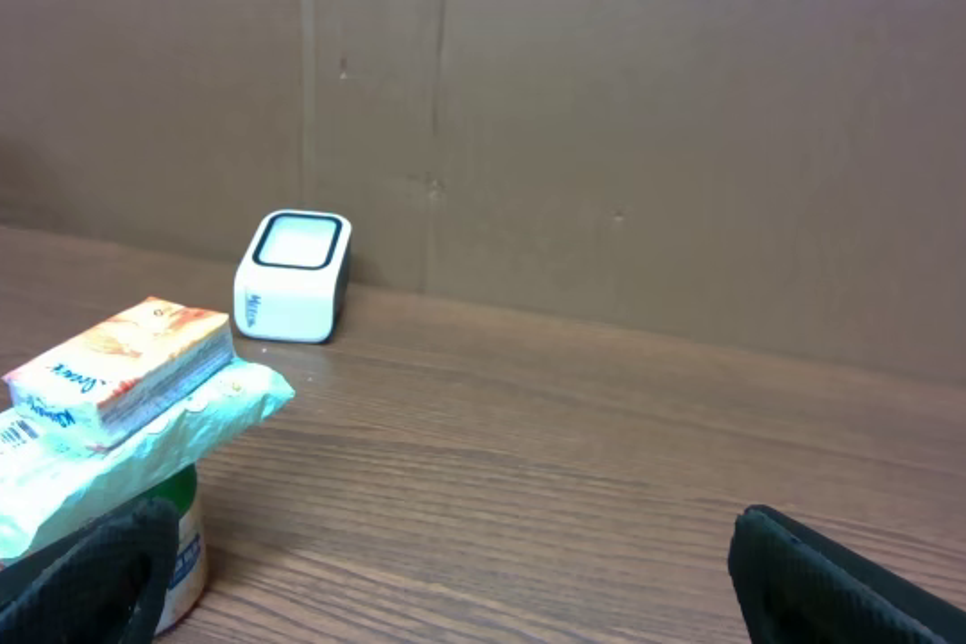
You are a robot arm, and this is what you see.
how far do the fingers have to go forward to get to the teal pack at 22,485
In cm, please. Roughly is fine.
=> 9 centimeters
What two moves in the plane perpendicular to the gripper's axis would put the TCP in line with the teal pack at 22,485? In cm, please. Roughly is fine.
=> 16 centimeters to the left and 7 centimeters down
